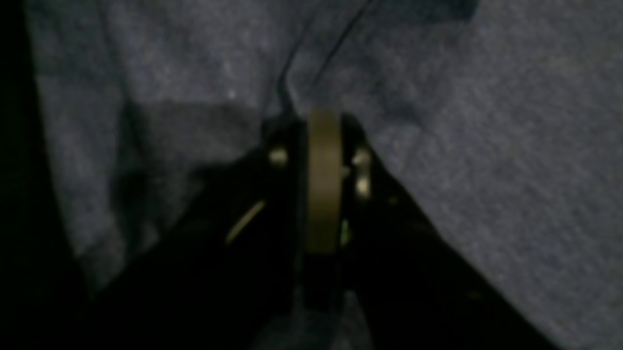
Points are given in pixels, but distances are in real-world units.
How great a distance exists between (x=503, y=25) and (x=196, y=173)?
10.2 centimetres

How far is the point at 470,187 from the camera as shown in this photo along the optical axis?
4.34 inches

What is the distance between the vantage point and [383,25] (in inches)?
4.94

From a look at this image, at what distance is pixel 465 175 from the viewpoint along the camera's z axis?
0.11 metres

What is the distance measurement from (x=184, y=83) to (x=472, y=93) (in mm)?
84

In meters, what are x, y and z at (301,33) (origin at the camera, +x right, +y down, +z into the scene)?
(-0.003, -0.044, 0.126)

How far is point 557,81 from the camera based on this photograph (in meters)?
0.12

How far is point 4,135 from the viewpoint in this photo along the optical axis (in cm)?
12.1

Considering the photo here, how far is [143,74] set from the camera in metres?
0.12

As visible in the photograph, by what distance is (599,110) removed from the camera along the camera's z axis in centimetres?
11.7

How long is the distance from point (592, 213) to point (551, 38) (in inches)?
2.11

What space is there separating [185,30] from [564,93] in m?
0.11

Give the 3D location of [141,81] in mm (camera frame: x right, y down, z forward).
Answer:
(-49, -27, 119)

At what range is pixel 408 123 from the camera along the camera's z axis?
0.12 metres

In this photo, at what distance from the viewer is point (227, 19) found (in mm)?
125

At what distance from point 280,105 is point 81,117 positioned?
0.06 m

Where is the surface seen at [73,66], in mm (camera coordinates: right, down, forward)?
(-72, -33, 124)

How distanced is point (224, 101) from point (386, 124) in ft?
0.15
